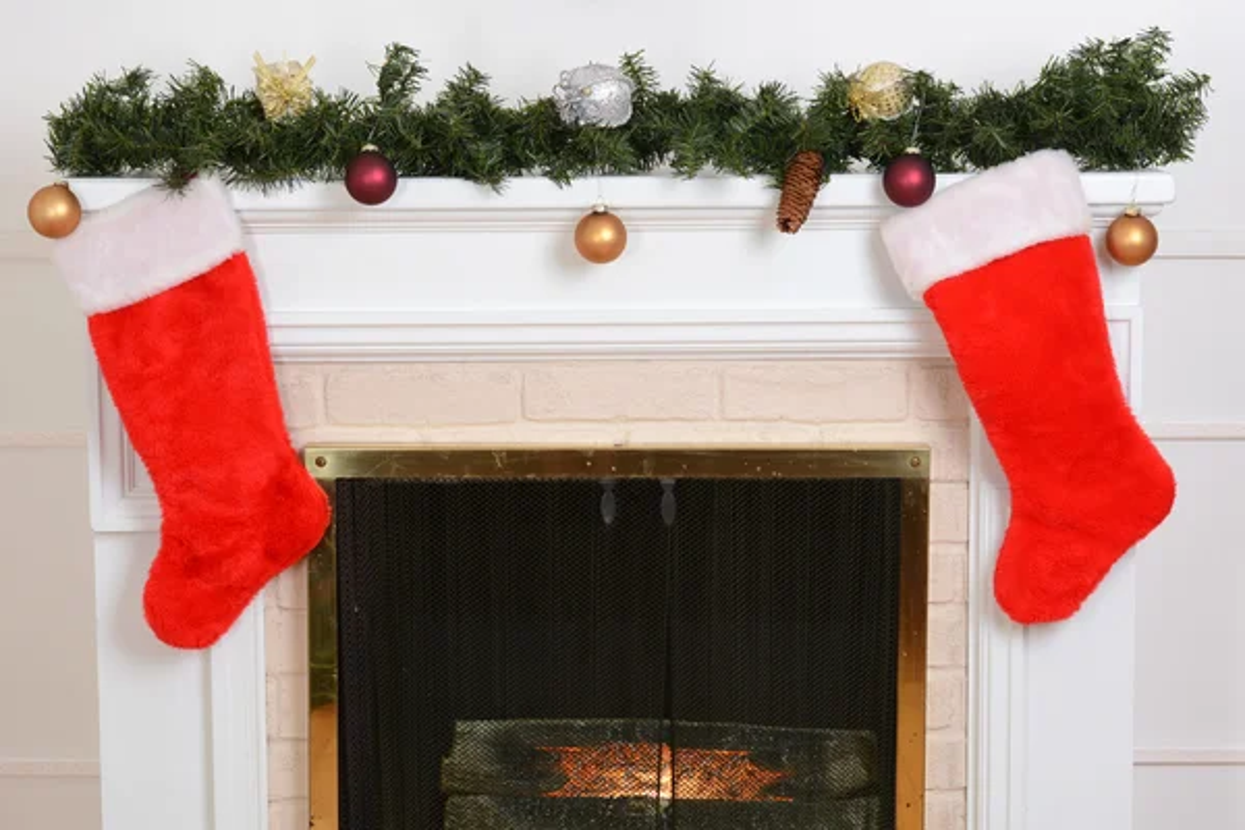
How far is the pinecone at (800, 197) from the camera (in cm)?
261.0
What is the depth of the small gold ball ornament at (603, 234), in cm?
261.2
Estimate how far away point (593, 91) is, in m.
2.616
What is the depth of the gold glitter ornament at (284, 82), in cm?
264.1
